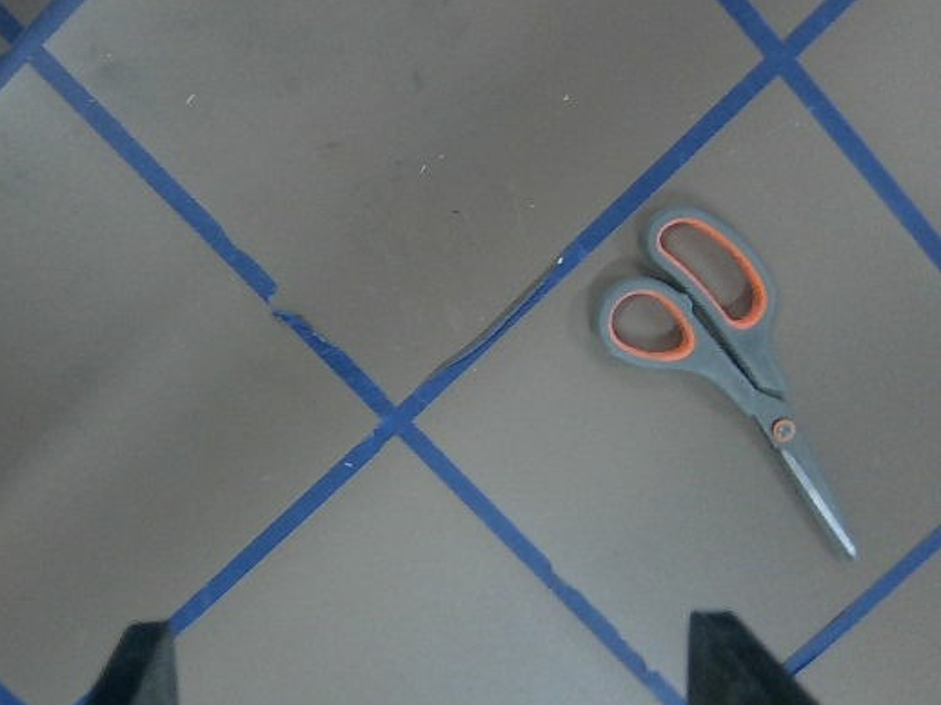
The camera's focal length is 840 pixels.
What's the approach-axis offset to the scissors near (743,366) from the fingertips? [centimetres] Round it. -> 24
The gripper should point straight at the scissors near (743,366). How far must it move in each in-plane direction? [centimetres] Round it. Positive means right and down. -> 16, -2
